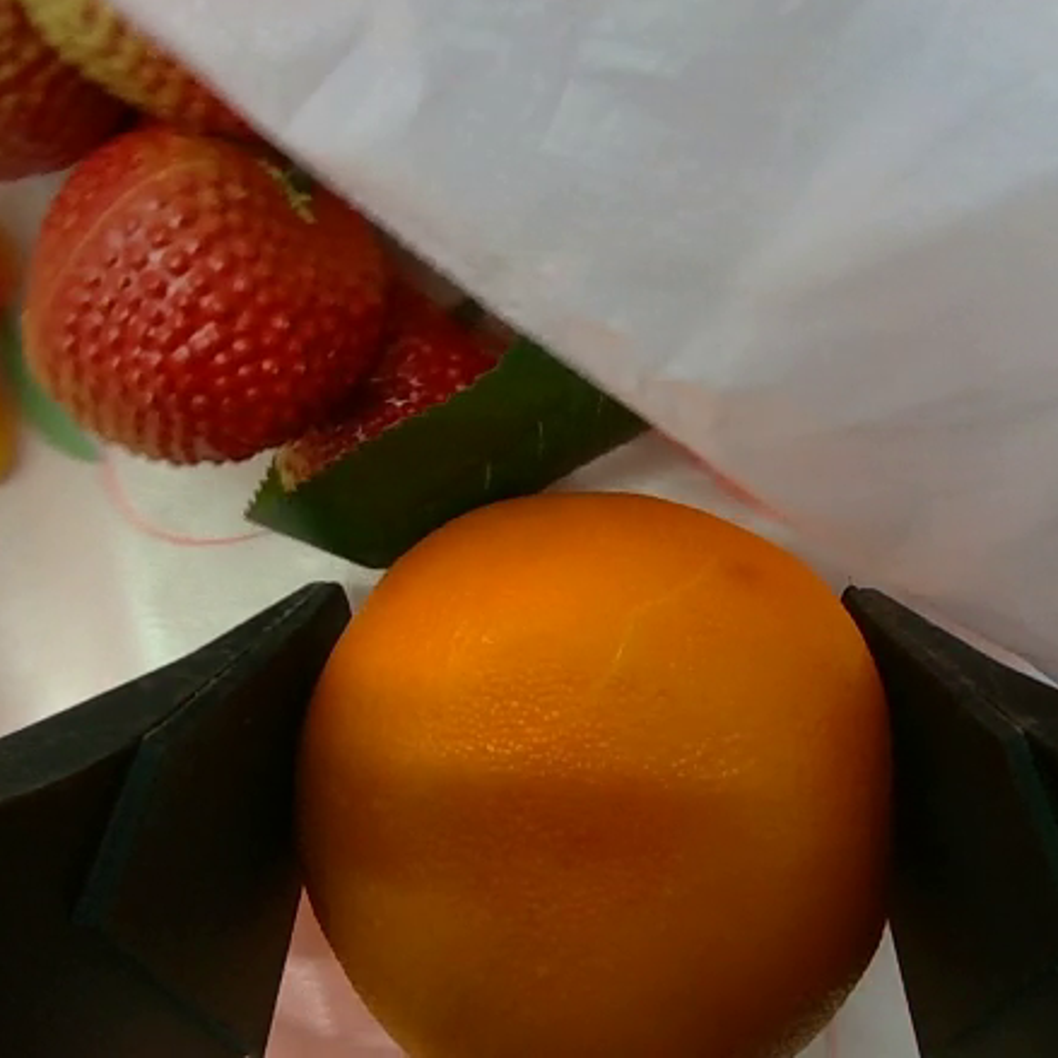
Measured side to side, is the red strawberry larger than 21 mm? yes
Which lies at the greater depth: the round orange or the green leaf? the green leaf
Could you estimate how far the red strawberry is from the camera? around 104 mm
